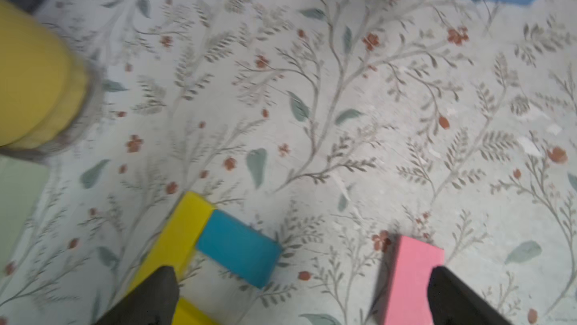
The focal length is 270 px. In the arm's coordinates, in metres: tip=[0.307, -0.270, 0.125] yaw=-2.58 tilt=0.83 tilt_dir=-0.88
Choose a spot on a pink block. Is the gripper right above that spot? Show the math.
Pink block: pixel (411, 294)
Spot straight below the gripper: (324, 253)
Offset right in the picture: about 0.057 m
Offset up in the picture: about -0.022 m
Picture right, in the arm's axes = (cos(yaw), sin(yaw)) = (cos(-2.58), sin(-2.58)) = (-0.846, -0.533)
Picture up, in the arm's axes = (-sin(yaw), cos(yaw)) = (0.533, -0.846)
Move = offset right * picture right + offset up * picture up = 0.057 * (-0.846, -0.533) + (-0.022) * (0.533, -0.846) = (-0.060, -0.012) m
Goal = tip + move = (0.307, -0.270) + (-0.060, -0.012) = (0.247, -0.282) m
Length of the move = sqrt((-0.060)^2 + (-0.012)^2) = 0.061 m
Lined up (within 0.02 m)? 0.061 >= 0.02, so no
